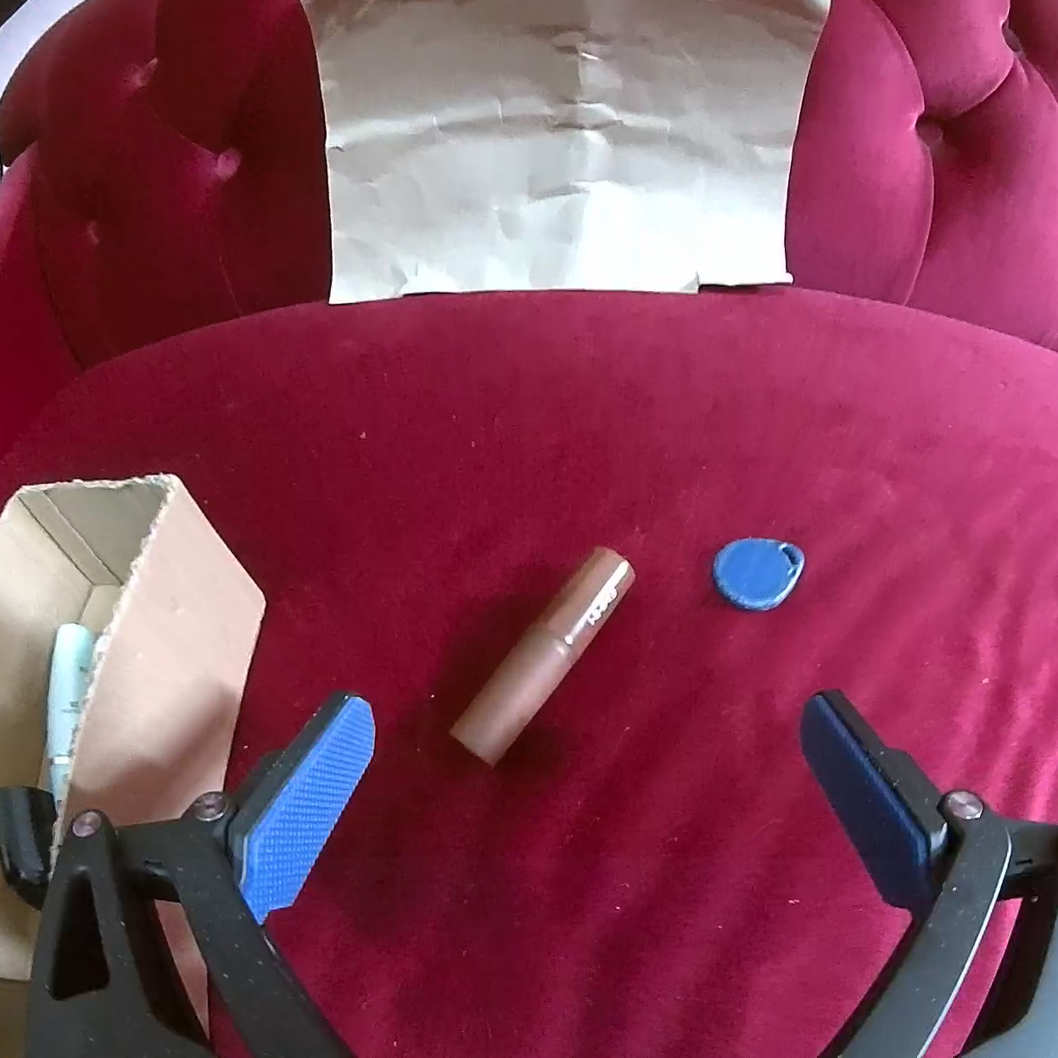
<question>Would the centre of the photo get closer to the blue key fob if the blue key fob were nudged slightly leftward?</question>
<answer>yes</answer>
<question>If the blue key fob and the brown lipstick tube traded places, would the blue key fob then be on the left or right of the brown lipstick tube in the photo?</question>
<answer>left</answer>
